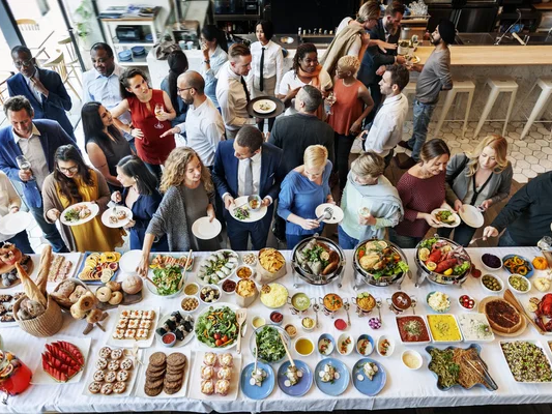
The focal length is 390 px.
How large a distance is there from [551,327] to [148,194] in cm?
298

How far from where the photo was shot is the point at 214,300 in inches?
107

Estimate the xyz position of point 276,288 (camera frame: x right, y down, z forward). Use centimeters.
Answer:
(0, 57, 277)

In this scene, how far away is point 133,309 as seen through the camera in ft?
8.81

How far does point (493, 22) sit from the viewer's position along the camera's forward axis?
8056 mm

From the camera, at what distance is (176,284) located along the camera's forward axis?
2757mm

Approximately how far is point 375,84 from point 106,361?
4711 millimetres

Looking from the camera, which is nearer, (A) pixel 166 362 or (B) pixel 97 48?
(A) pixel 166 362

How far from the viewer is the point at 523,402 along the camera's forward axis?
93.3 inches

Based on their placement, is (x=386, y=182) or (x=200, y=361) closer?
(x=200, y=361)

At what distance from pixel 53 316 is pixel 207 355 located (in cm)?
100

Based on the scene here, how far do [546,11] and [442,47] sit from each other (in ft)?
17.6

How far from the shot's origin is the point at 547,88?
5598mm

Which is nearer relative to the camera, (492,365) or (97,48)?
(492,365)

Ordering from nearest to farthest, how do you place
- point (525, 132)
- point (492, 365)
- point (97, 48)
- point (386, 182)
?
point (492, 365), point (386, 182), point (97, 48), point (525, 132)

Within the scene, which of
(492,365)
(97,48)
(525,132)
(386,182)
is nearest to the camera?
(492,365)

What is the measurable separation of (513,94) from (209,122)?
4.60 metres

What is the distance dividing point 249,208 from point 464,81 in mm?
4304

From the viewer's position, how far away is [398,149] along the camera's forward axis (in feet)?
19.2

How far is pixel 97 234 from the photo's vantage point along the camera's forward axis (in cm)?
330

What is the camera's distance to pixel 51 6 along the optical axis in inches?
279

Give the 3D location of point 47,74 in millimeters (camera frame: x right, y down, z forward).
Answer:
(-2388, -1389, 4150)

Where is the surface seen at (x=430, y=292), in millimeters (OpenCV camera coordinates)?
(1093, 605, 2782)
